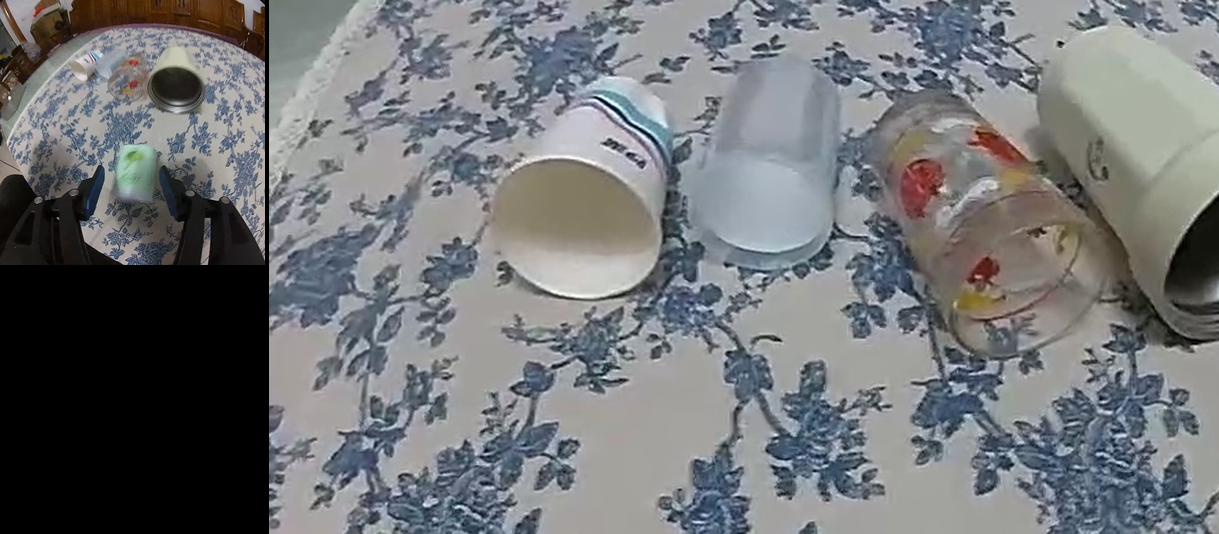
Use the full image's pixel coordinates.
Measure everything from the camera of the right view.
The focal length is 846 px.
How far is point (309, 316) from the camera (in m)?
0.330
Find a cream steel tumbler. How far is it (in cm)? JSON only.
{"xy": [1193, 189], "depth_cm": 27.7}
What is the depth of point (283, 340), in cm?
32.1
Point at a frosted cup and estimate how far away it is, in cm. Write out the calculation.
Position in the image: (770, 167)
Edge pixels: (691, 158), (837, 164)
Span in pixels = sqrt((837 - 691)^2 + (164 - 158)^2) = 146 px
Real span: about 6.0 cm
Distance = focal length * real span / span in pixels = 846 * 6.0 / 146 = 34.8 cm
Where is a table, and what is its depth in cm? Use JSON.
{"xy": [733, 435], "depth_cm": 30.1}
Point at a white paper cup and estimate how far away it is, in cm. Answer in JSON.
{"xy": [589, 195], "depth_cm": 30.8}
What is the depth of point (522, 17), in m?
0.485
